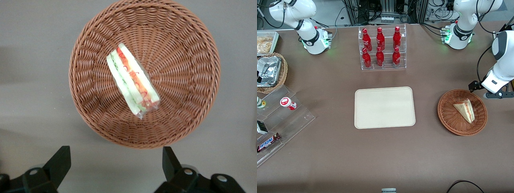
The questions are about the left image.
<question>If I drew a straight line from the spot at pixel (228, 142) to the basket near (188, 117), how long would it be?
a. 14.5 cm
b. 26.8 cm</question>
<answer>a</answer>
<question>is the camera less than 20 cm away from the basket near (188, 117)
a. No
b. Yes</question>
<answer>a</answer>
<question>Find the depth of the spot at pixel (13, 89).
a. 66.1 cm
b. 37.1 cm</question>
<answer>b</answer>
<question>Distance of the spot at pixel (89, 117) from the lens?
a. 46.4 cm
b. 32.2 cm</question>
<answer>b</answer>
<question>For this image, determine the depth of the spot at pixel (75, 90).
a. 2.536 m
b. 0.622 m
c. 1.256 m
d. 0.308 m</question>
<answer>d</answer>
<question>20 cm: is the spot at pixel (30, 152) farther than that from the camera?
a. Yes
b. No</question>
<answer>a</answer>
